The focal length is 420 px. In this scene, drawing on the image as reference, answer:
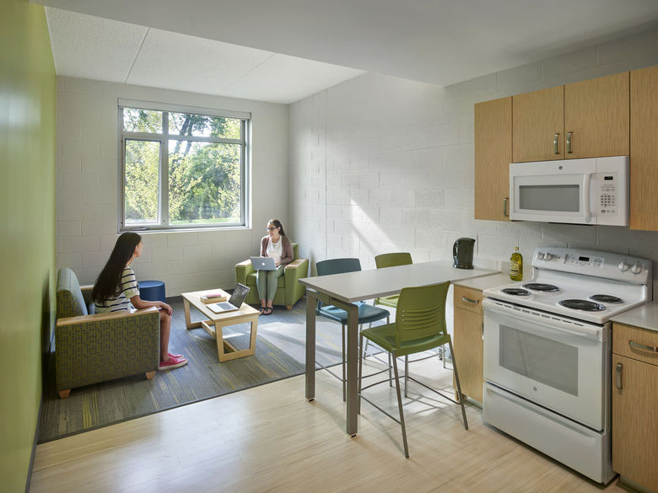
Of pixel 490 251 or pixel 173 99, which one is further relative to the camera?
pixel 173 99

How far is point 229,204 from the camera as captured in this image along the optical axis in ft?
21.0

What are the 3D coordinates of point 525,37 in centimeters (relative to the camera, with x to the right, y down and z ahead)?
(122, -130, 260)

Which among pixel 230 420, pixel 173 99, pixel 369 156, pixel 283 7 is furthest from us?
pixel 173 99

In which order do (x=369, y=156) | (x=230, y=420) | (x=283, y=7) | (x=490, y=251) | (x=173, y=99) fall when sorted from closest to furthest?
(x=283, y=7) → (x=230, y=420) → (x=490, y=251) → (x=369, y=156) → (x=173, y=99)

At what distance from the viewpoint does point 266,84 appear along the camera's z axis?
17.7ft

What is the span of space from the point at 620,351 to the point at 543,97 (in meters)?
1.56

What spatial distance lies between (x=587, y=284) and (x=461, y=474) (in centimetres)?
140

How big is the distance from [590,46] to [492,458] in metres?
2.63

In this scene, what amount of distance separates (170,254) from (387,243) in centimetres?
316

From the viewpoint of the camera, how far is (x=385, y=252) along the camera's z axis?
4.48 metres

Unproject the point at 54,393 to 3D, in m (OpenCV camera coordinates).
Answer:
(-2.02, 1.09, 3.07)

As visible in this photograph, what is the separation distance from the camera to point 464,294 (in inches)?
111

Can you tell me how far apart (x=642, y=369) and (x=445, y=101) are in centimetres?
259

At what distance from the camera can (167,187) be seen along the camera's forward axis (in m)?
5.85

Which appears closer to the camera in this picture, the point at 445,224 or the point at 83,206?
the point at 445,224

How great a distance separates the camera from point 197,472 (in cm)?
222

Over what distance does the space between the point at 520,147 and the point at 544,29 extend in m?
0.70

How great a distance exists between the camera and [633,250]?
8.31 ft

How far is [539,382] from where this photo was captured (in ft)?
7.56

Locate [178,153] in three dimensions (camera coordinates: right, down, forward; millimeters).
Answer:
(-2129, -1312, 5906)

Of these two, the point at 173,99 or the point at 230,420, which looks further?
the point at 173,99

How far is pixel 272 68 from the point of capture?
4730 millimetres
